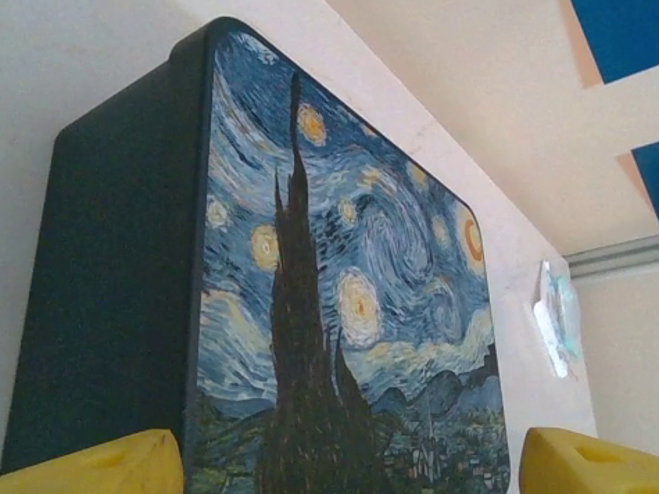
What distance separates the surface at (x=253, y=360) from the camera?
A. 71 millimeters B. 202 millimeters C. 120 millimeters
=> C
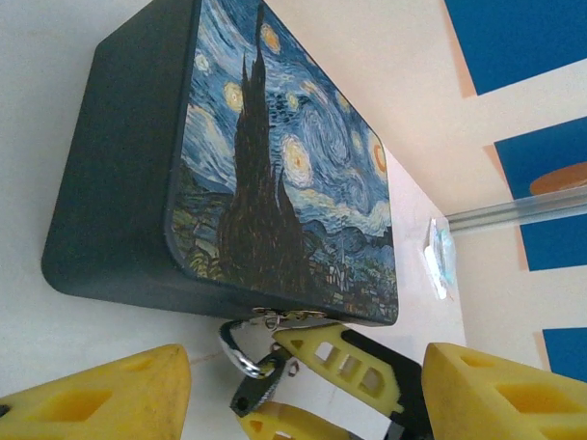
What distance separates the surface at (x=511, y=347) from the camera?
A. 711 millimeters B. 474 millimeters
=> A
